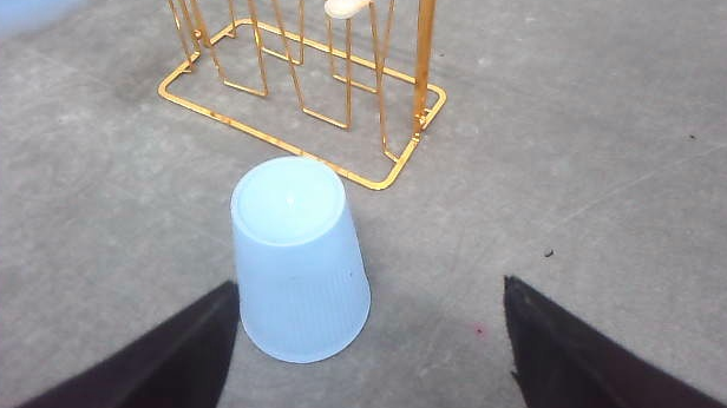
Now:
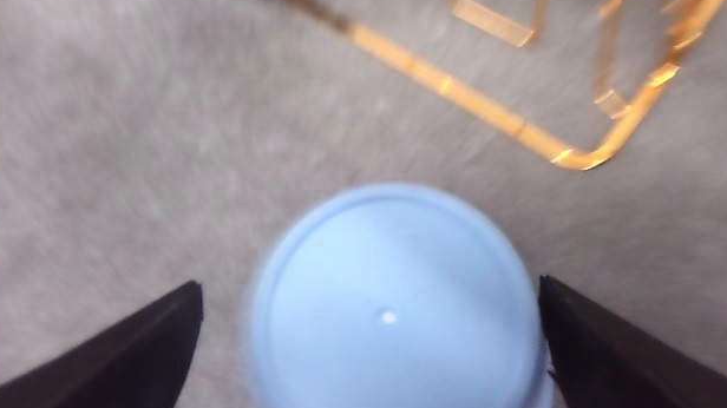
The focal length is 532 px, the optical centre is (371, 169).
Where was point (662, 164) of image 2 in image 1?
[418, 183]
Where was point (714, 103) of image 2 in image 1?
[441, 152]
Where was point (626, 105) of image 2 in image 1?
[397, 157]
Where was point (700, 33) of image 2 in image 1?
[431, 120]
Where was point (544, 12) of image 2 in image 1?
[353, 112]
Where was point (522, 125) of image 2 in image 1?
[347, 170]
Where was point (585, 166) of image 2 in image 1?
[381, 187]
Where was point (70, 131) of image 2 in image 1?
[36, 198]
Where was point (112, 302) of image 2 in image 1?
[87, 298]
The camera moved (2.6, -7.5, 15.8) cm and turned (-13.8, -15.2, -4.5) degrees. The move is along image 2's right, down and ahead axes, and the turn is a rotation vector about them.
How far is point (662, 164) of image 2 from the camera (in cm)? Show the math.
Match in image 1: (418, 183)
Lens distortion: small
Corrected for the turn = (418, 183) rotated by (13.8, 15.2, 4.5) degrees = (575, 59)
Disparity in y = 59 − 164 = -105 px
Pixels from centre = 59 − 169 = -110 px
Depth = (focal length × move down − pixels from centre × move ahead) / disparity = (532 × (-7.5) − (-110) × 15.8) / (-105) = (-3990 − (-1738)) / (-105) = -2252 / (-105) = 21.4 cm
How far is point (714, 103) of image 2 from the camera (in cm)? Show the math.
Match in image 1: (441, 152)
Lens distortion: small
Corrected for the turn = (441, 152) rotated by (13.8, 15.2, 4.5) degrees = (607, 25)
Disparity in x = 607 − 714 = -107 px
Pixels from centre = 607 − 371 = 236 px
Depth = (focal length × move right − pixels from centre × move ahead) / disparity = (532 × 2.6 − 236 × 15.8) / (-107) = (1383.2 − 3728.8) / (-107) = -2345.6 / (-107) = 21.9 cm
